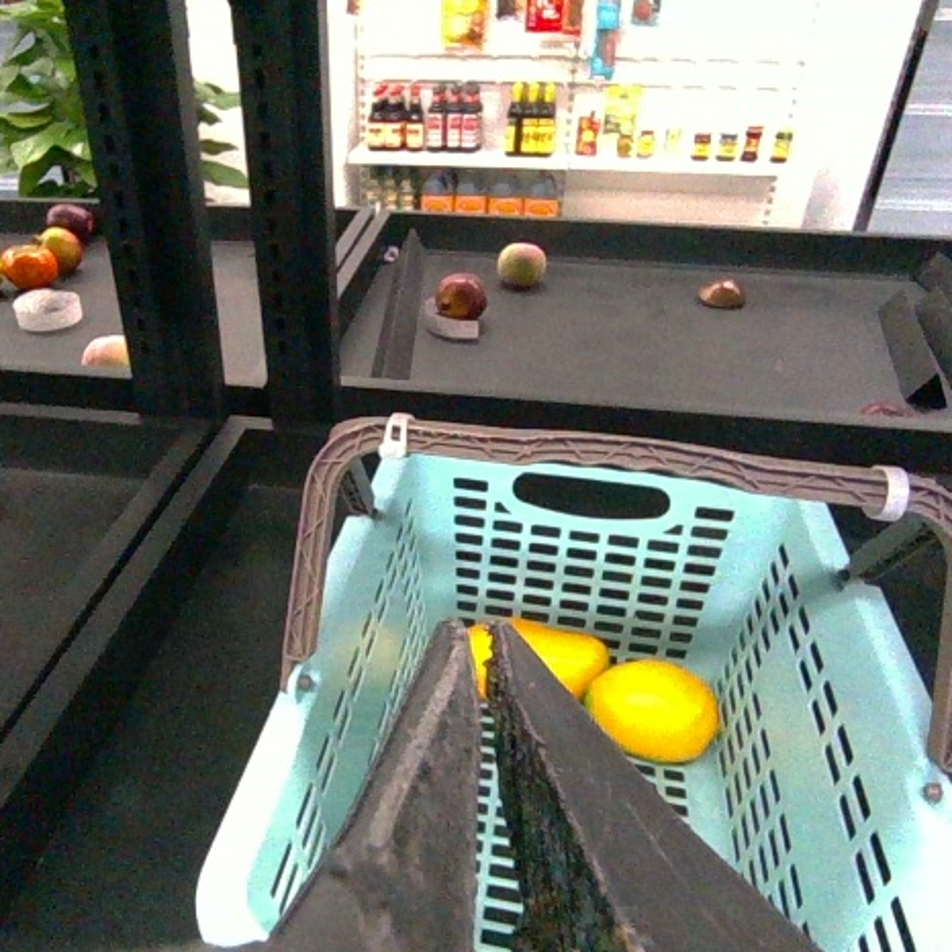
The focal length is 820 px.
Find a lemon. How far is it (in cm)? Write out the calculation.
Position in the image: (658, 707)
Edges: (602, 674), (707, 744)
Size in the image = √((707 - 602)² + (744 - 674)²) = 126 px
Real size ≈ 8.0 cm
Depth = focal length · real size / size in the image = 820 · 8.0 / 126 = 52.1 cm
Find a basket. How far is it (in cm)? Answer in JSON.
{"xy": [822, 793], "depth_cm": 40.6}
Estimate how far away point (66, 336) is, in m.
1.250
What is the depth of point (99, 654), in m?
0.587
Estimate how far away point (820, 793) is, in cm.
40.9
